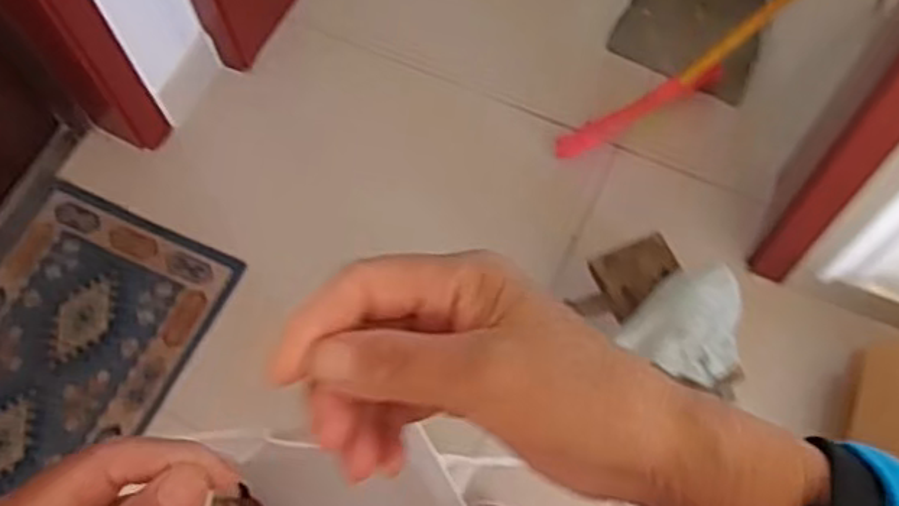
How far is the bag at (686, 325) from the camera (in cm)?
126.3
